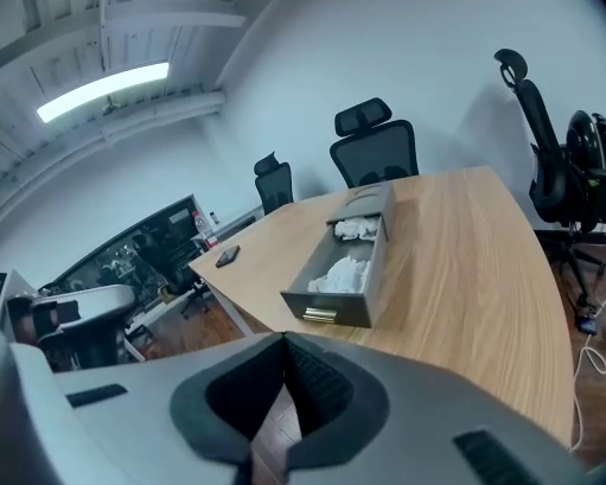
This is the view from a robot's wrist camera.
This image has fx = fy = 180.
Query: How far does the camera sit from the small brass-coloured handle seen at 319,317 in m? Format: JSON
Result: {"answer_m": 0.21}
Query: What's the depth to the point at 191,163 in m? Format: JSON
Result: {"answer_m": 2.41}
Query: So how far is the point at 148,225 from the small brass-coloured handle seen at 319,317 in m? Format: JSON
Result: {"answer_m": 3.00}
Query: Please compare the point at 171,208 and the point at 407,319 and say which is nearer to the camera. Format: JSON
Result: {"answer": "point at 407,319"}
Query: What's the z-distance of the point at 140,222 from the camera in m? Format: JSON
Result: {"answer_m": 2.02}
